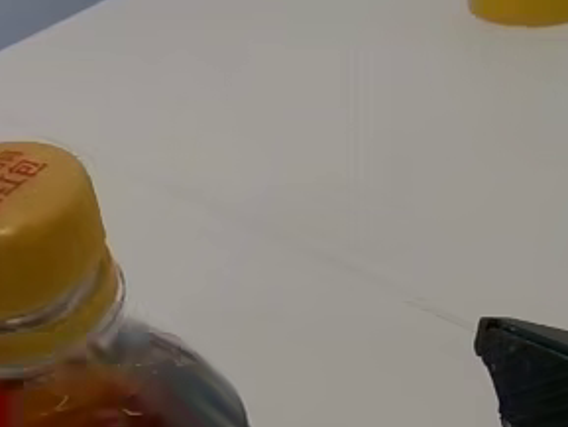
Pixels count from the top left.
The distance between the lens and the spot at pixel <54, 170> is 106 millimetres.
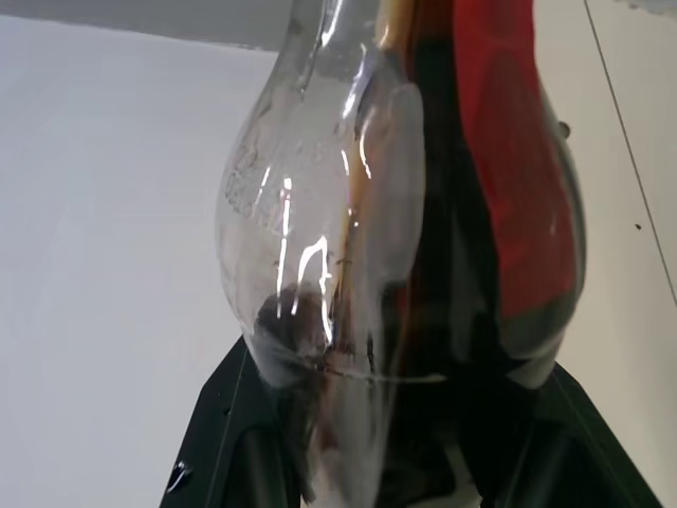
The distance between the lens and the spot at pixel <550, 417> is 67 millimetres.
